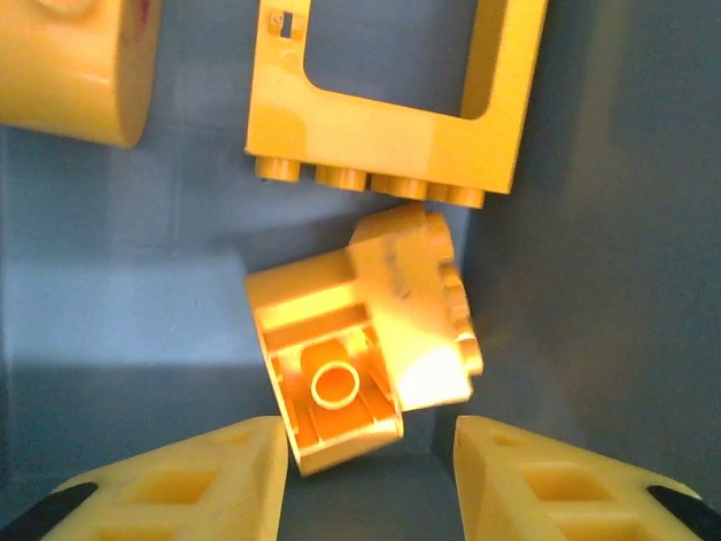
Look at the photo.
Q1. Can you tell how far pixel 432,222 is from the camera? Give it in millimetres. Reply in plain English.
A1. Looking through the camera, pixel 432,222 is about 114 mm away.

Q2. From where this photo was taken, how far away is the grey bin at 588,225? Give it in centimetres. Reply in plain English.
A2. The grey bin at 588,225 lies at roughly 10.0 cm from the camera.

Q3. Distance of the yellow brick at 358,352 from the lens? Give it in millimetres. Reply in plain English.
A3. Measured from the camera, the yellow brick at 358,352 is 125 mm away.

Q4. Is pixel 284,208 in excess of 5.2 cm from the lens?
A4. yes

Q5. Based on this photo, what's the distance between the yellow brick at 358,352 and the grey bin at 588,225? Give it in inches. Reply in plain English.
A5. The actual distance between the yellow brick at 358,352 and the grey bin at 588,225 is close to 2.6 in.

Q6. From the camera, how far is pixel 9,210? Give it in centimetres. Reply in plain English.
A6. The camera sees pixel 9,210 at a depth of 10.6 cm.

